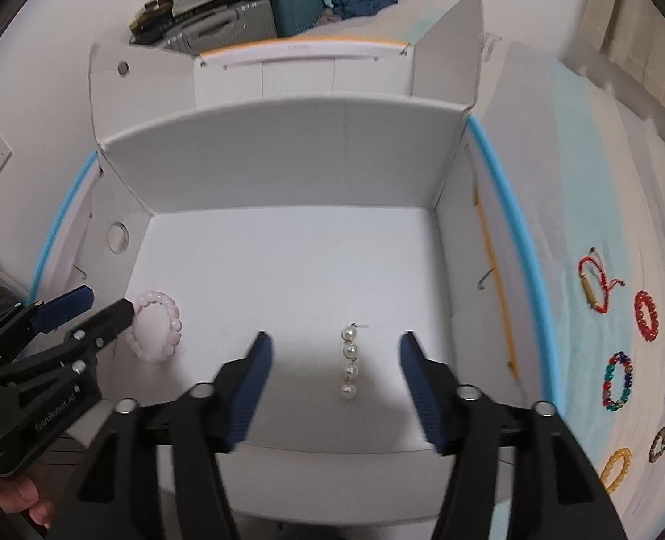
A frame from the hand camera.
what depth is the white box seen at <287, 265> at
242 millimetres
